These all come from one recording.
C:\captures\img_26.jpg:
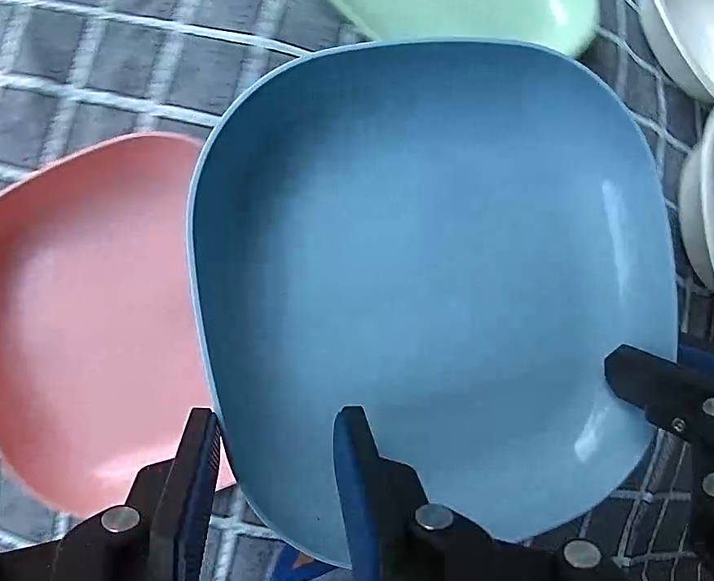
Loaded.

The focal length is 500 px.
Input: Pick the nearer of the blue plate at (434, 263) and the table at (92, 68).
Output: the blue plate
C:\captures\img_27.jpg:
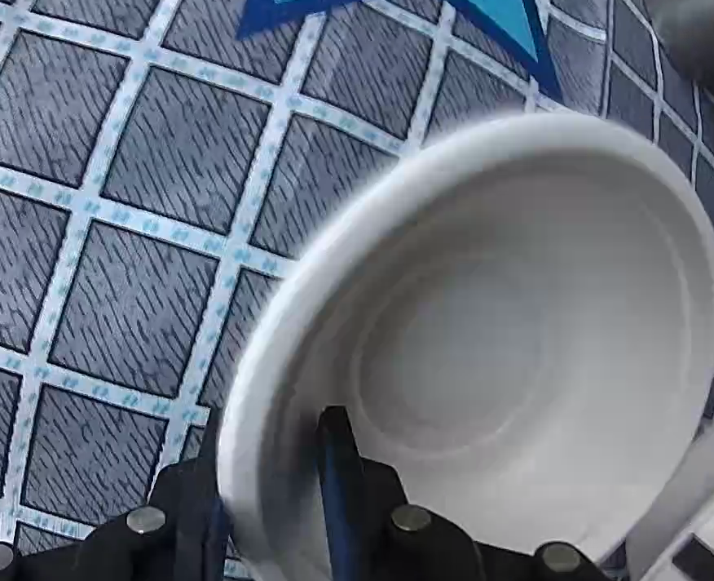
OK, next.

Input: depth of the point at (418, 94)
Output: about 5.8 inches
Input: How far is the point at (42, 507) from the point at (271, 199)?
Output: about 4.3 inches
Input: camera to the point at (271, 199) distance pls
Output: about 5.2 inches
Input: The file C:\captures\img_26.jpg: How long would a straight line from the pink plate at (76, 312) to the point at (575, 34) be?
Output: about 11.3 inches
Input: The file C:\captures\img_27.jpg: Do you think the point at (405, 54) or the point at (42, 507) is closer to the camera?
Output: the point at (42, 507)
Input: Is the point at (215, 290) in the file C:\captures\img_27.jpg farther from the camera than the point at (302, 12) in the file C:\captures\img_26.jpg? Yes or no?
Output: no
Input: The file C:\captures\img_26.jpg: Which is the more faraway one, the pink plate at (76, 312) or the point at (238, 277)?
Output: the pink plate at (76, 312)
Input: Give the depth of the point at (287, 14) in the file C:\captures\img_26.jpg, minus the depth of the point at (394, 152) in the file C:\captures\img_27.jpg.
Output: 2.8 inches
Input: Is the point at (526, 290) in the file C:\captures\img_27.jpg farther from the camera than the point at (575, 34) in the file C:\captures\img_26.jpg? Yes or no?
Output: no
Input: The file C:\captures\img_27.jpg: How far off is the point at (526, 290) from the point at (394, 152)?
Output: about 2.2 inches
